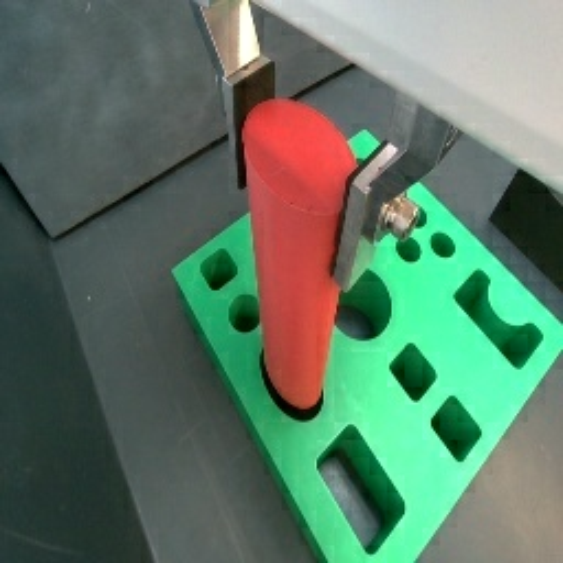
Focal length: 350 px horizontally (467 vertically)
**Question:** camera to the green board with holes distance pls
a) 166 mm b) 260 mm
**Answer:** b) 260 mm

